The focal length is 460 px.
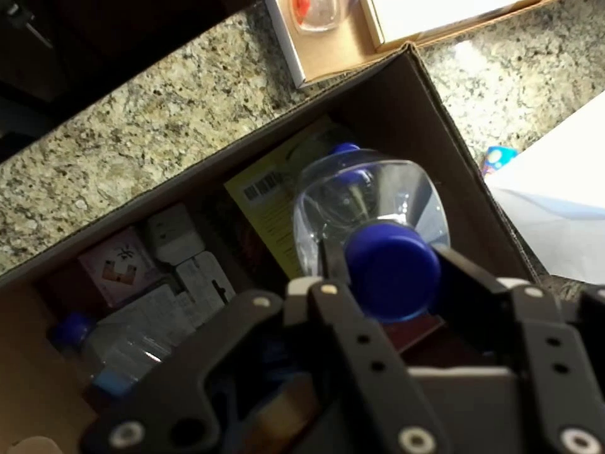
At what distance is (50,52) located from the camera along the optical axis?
128.2cm

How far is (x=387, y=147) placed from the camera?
17.10 inches

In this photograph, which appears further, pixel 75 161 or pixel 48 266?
pixel 75 161

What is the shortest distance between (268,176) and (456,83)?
0.274 metres

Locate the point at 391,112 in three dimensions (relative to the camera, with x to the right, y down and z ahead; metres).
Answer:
(0.074, -0.095, 0.382)

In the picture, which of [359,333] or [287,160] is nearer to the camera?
[359,333]

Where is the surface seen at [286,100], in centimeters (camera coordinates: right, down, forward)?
(-1.9, -15.0, 54.7)

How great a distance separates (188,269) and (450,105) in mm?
378

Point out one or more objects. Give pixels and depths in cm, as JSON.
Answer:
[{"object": "yellow printed sheet", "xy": [268, 207], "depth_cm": 50.9}, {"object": "blue cap", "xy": [392, 272], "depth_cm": 15.5}, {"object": "pink packet", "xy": [119, 268], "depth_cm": 46.7}]

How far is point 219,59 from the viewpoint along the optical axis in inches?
20.91

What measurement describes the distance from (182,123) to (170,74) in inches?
2.22

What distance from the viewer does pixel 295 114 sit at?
0.320m

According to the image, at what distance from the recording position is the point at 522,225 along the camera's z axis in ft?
1.792

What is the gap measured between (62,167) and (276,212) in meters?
0.241

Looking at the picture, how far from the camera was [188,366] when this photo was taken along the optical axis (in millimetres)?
95

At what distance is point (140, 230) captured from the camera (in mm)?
485

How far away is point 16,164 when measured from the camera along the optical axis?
0.505 m

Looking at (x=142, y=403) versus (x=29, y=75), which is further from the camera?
(x=29, y=75)
